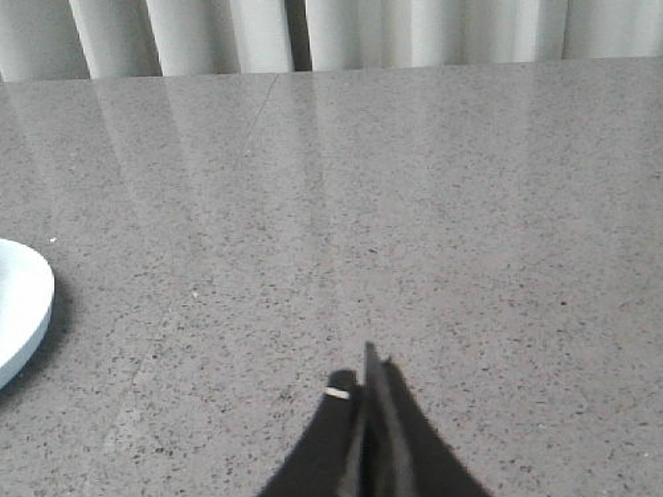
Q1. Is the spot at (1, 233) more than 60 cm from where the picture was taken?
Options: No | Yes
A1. No

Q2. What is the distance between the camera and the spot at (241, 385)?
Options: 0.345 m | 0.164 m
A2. 0.345 m

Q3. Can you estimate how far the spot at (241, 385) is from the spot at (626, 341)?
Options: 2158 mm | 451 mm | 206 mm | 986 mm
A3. 206 mm

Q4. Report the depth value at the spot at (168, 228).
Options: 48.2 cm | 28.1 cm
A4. 48.2 cm

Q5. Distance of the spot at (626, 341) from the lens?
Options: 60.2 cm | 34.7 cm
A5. 34.7 cm

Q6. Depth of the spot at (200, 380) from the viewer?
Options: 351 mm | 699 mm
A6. 351 mm

